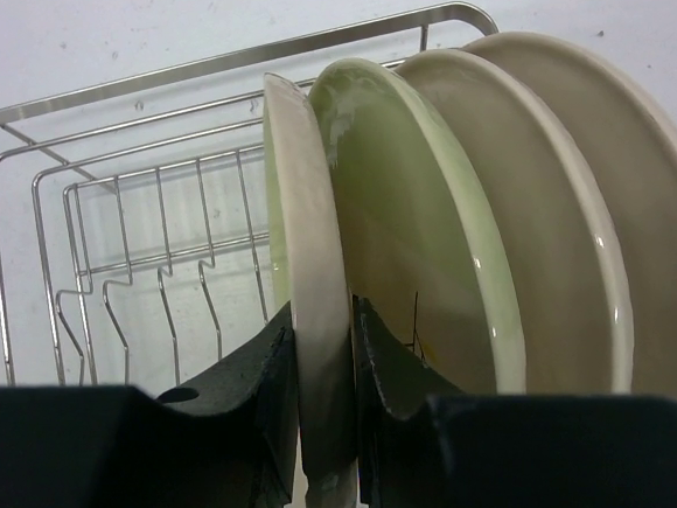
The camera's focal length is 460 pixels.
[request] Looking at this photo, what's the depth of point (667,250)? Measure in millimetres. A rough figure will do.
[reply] The camera is 117 millimeters from point (667,250).
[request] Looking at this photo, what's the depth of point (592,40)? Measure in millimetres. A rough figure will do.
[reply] The camera is 316 millimeters from point (592,40).
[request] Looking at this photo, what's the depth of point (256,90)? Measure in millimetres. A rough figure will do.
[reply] The camera is 340 millimeters from point (256,90).
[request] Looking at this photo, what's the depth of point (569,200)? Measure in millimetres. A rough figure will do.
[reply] The camera is 120 millimeters from point (569,200).
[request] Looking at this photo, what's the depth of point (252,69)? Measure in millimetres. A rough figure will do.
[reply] The camera is 341 millimeters from point (252,69).
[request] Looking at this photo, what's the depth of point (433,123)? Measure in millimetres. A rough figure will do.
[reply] The camera is 134 millimeters from point (433,123).
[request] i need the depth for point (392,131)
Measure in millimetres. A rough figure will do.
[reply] Roughly 144 millimeters from the viewpoint.
